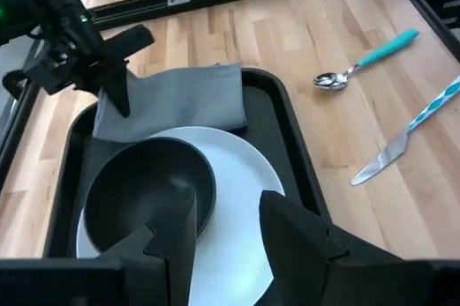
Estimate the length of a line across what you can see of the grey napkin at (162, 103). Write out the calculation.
True span ≈ 21.4 cm
Opposite edges: (97, 109), (242, 96)
Span in pixels = √((242 - 97)² + (109 - 96)²) = 146 px
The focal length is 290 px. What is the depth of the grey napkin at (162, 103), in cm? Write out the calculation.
Depth = focal length · true span / span in pixels = 290 · 21.4 / 146 = 42.5 cm
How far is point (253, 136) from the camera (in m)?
0.414
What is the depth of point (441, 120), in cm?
36.5
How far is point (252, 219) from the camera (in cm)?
34.7
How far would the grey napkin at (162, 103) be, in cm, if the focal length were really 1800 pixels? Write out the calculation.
Depth = focal length · true span / span in pixels = 1800 · 21.4 / 146 = 263.8 cm
